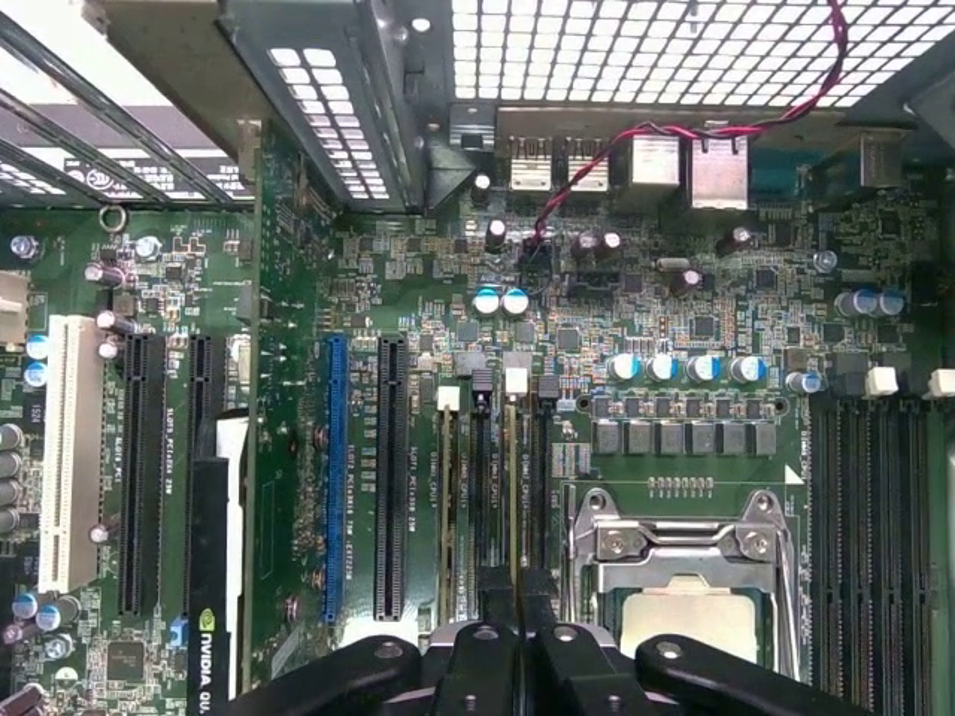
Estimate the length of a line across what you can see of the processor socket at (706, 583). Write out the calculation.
Real size ≈ 7.5 cm
Opposite edges: (571, 582), (794, 584)
Size in the image = √((794 - 571)² + (584 - 582)²) = 223 px
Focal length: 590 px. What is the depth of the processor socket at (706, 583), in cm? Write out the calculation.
Depth = focal length × real size / size in the image = 590 × 7.5 / 223 = 19.8 cm
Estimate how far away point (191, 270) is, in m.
0.198
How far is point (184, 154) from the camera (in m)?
0.156
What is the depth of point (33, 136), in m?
0.146
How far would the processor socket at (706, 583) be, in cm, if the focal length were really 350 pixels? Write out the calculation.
Depth = focal length × real size / size in the image = 350 × 7.5 / 223 = 11.8 cm
